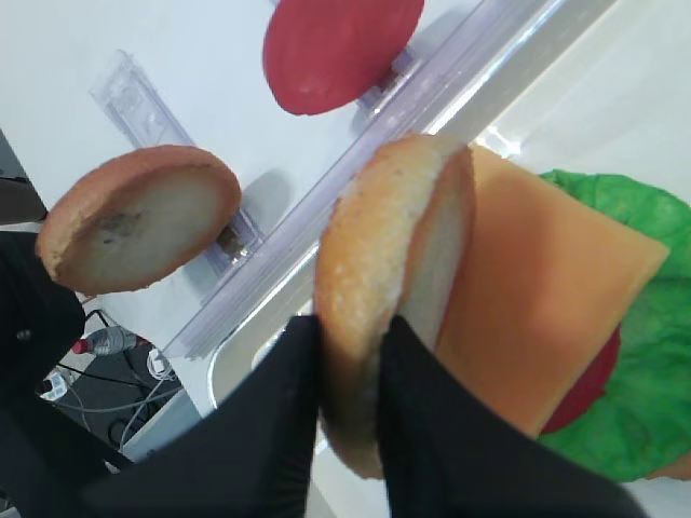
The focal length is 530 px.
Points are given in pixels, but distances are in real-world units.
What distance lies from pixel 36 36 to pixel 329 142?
0.891 ft

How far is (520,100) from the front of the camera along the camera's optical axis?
23.6 cm

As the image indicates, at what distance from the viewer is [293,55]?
0.209 metres

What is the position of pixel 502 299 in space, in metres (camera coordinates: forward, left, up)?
(0.179, -0.052, -0.019)

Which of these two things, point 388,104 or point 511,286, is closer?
point 511,286

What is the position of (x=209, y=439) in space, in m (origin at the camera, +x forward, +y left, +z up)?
(0.070, 0.018, -0.026)

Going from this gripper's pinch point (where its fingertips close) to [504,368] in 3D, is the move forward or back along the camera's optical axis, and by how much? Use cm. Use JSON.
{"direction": "forward", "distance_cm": 5.2}

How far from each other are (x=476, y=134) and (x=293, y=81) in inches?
3.41

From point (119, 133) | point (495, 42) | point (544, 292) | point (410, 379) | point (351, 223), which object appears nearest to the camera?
point (410, 379)

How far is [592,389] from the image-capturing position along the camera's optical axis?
7.37 inches

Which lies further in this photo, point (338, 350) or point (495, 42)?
point (495, 42)

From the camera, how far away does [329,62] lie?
22.6cm

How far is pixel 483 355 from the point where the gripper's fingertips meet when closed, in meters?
0.075

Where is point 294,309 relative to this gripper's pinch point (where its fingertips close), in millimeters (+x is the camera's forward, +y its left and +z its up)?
(163, 29, -11)

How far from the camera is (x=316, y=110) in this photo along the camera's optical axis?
0.814 feet

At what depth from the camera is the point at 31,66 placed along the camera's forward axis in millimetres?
401

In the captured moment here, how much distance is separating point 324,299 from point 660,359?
14.6cm

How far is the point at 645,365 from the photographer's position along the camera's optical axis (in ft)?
0.636

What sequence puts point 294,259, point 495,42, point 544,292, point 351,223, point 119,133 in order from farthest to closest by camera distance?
point 119,133 > point 294,259 > point 495,42 > point 544,292 > point 351,223

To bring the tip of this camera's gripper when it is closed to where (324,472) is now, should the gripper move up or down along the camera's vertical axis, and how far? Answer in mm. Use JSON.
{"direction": "down", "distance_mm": 94}

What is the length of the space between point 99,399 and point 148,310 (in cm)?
143.2

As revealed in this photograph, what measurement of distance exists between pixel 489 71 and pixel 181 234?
0.171 meters

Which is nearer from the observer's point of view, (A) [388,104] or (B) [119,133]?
(A) [388,104]

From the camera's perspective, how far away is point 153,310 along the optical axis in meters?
0.342

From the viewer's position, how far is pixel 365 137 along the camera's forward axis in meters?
0.247

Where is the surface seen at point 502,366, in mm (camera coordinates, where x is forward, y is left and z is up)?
(175, -51, -41)

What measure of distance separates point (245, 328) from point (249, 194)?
0.258ft
